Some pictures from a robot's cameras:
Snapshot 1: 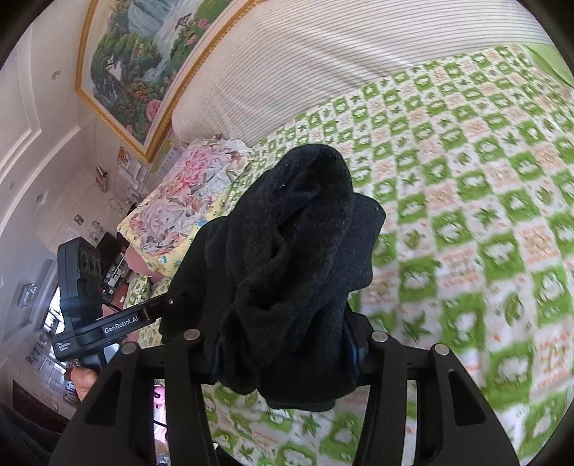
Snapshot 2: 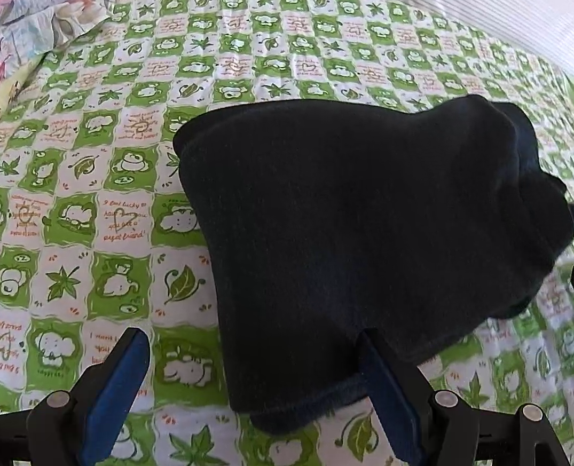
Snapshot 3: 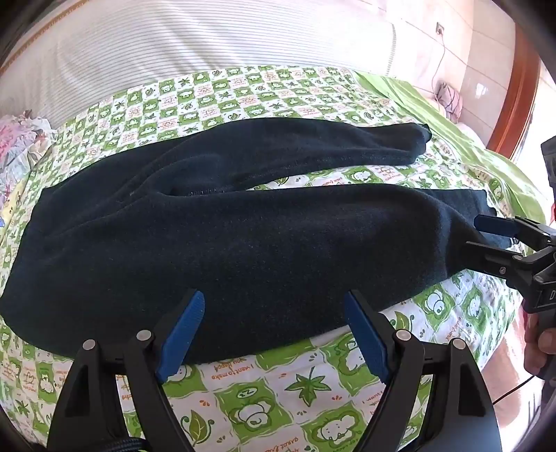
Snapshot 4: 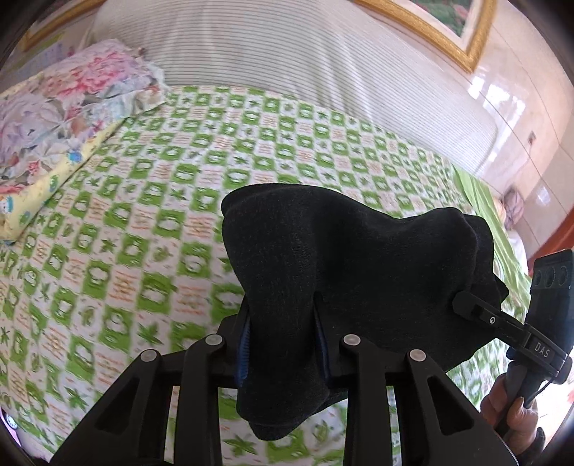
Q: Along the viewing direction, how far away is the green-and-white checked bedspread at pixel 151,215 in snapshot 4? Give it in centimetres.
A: 25.4 cm
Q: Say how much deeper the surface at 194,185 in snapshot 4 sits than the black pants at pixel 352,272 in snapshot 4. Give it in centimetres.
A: 16.4 cm
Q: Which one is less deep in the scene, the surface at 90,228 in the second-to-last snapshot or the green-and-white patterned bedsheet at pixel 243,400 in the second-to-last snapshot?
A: The green-and-white patterned bedsheet at pixel 243,400 in the second-to-last snapshot
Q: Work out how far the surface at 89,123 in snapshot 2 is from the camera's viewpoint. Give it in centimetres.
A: 24.5 cm
